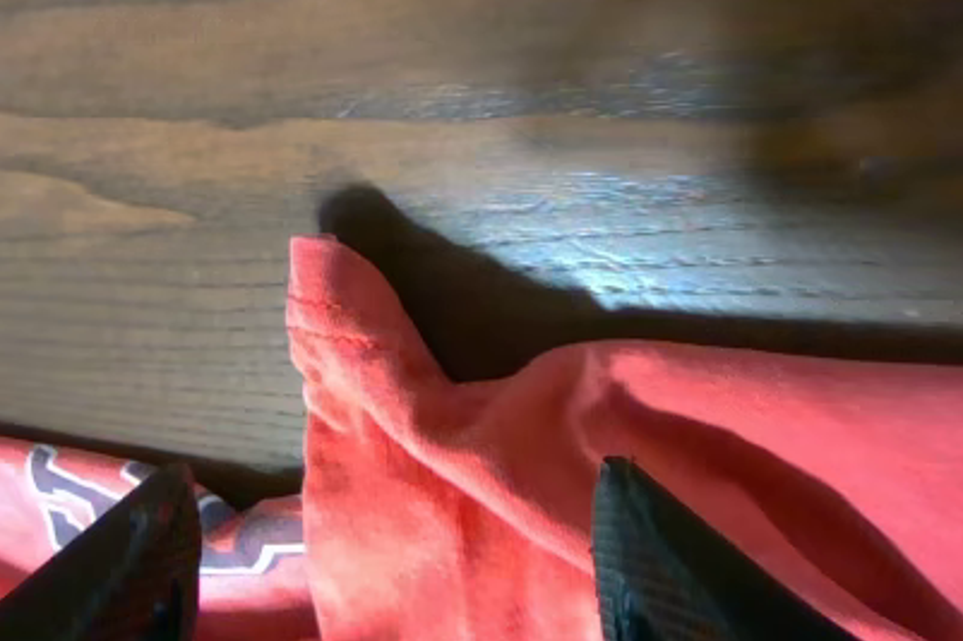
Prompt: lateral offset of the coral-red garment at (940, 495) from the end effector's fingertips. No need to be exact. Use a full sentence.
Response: Measured sideways from the fingers, the position of the coral-red garment at (940, 495) is 3in to the right.

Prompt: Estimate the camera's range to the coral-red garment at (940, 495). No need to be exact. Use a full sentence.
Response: Seen from the camera, the coral-red garment at (940, 495) lies at a depth of 4in.

